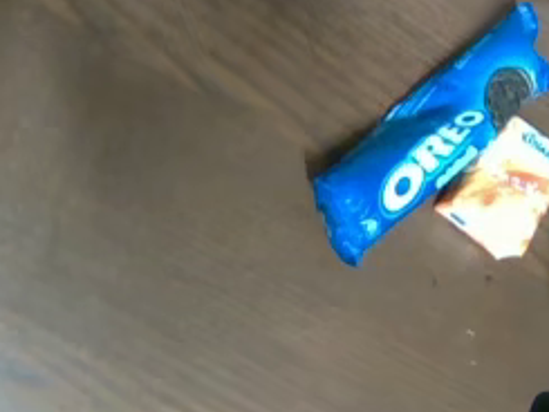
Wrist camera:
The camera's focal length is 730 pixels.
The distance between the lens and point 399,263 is 17.9 inches.
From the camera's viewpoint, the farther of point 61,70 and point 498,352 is point 498,352.
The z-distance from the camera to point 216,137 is 16.4 inches.
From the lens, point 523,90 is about 17.9 inches away.
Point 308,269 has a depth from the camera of 17.0 inches.
